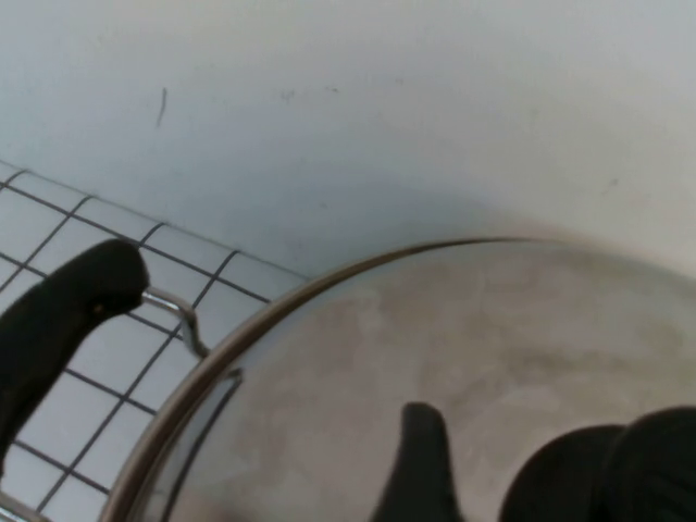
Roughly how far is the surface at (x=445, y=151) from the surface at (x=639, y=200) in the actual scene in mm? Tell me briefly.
About 75 mm apart.
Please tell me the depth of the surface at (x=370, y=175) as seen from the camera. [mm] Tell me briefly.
About 296 mm.
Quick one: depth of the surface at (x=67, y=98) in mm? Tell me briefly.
It's 345 mm away.
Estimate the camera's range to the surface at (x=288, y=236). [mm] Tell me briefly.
About 362 mm from the camera.
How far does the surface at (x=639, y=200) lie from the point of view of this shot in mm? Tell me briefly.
About 246 mm from the camera.
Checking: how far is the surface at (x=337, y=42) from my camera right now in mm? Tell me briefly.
About 245 mm from the camera.
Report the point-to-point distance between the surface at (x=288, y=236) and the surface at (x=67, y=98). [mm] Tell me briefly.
Estimated: 134 mm.
